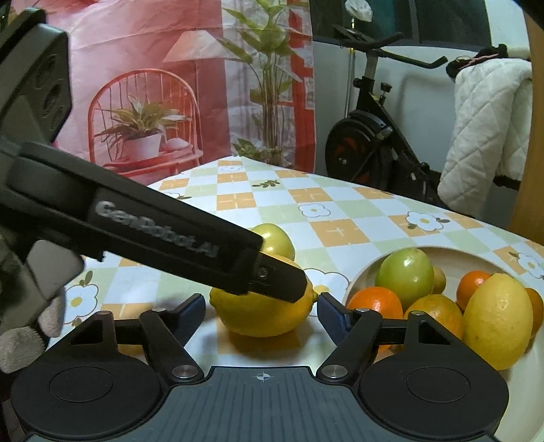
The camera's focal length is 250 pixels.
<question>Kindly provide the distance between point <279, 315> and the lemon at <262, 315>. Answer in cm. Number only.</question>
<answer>0.9</answer>
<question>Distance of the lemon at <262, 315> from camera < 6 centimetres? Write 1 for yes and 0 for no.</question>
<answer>0</answer>
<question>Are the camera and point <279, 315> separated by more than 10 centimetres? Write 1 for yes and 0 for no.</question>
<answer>1</answer>
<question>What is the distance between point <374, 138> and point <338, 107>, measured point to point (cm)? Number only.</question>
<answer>51.1</answer>
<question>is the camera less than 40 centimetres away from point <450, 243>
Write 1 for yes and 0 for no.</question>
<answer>1</answer>
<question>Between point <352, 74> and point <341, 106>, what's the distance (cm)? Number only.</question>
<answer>23.1</answer>
